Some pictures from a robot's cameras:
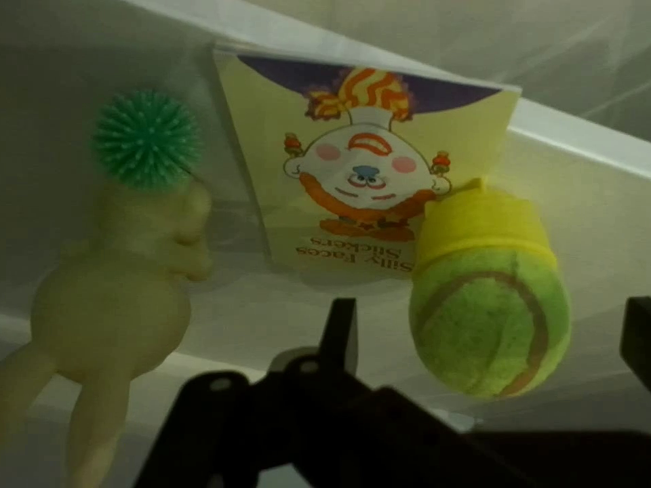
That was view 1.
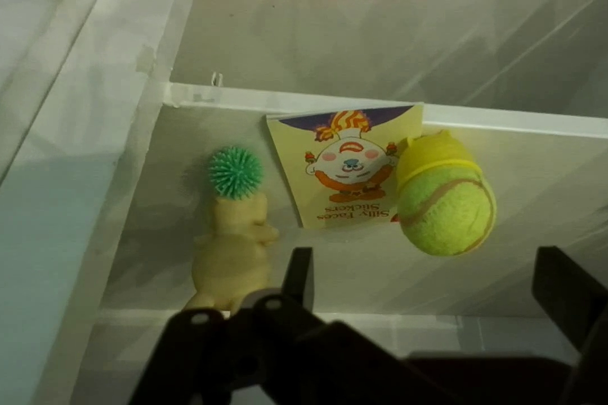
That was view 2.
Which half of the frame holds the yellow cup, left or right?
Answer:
right
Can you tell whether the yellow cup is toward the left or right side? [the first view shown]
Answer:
right
